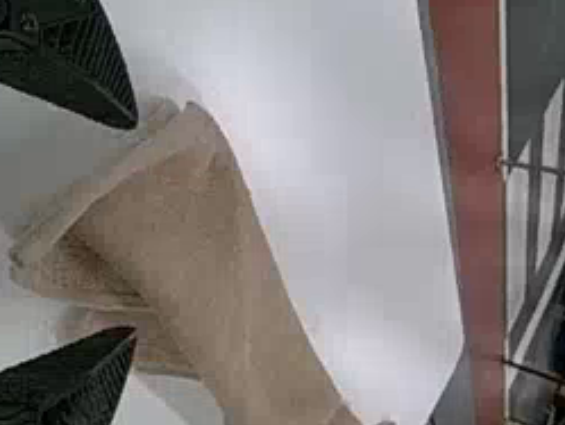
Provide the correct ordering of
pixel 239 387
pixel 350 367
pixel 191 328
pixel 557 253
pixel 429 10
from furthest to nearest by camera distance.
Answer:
pixel 557 253
pixel 429 10
pixel 350 367
pixel 239 387
pixel 191 328

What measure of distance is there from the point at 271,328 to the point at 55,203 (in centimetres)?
20.8

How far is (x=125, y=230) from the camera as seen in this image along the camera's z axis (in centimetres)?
28.2

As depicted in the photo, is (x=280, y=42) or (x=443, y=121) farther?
(x=443, y=121)

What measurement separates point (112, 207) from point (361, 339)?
39.6 cm

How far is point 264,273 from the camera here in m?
0.389

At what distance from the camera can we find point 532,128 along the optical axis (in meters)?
3.921

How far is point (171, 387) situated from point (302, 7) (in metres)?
0.302

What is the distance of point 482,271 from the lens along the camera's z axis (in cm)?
378.1

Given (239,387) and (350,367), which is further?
(350,367)

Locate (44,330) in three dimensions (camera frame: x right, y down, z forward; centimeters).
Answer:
(-13.2, 6.6, 28.2)

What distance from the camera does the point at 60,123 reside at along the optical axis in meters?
0.264

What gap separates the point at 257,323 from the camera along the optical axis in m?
0.395

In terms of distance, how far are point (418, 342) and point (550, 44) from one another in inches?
153.62

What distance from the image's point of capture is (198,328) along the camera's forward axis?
0.336m

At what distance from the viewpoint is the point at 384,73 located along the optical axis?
1.607 ft

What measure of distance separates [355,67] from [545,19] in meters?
3.858

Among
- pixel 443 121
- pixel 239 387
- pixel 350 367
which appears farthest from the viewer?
pixel 443 121

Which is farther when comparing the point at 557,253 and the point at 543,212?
the point at 557,253

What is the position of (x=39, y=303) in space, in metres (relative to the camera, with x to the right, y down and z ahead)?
(-0.132, 0.050, 0.277)

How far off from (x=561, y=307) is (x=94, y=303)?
9.098 m

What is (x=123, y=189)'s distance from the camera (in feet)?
0.922

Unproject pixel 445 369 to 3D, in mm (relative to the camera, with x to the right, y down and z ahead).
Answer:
(302, 289, 876)
